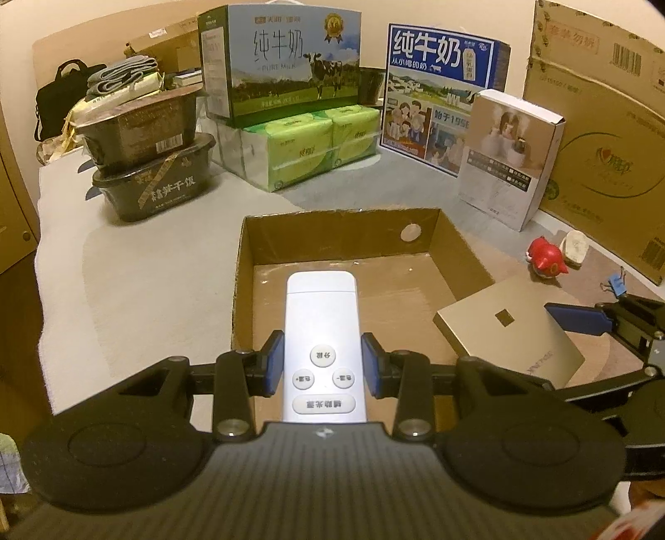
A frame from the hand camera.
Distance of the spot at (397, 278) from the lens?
12.8 inches from the camera.

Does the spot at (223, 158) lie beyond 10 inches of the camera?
yes

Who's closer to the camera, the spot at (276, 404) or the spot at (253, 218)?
The spot at (276, 404) sits closer.

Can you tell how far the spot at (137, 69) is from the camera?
29.0 inches, roughly.

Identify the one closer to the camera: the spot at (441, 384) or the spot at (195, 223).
It looks like the spot at (441, 384) is nearer.

